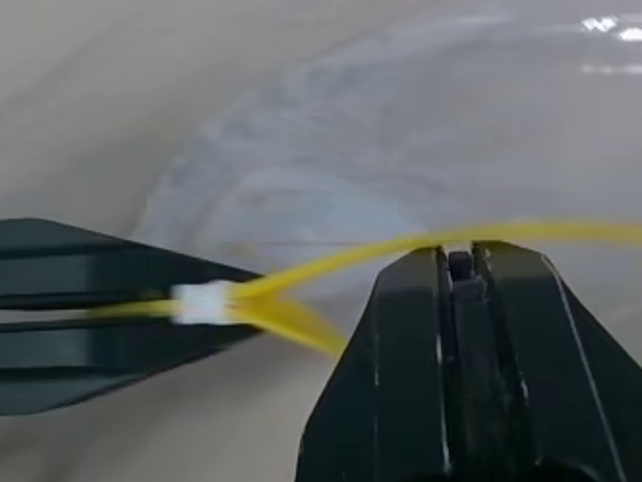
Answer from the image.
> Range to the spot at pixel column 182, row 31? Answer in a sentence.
The spot at pixel column 182, row 31 sits 309 mm from the camera.
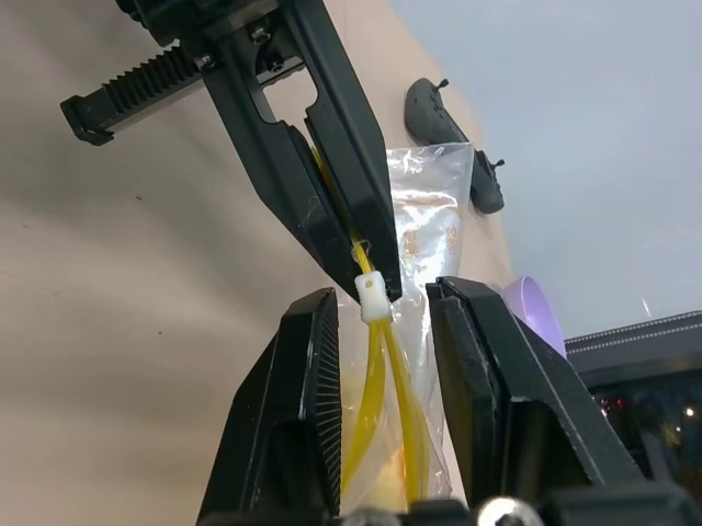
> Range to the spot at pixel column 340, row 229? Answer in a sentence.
The spot at pixel column 340, row 229 sits 109 mm from the camera.
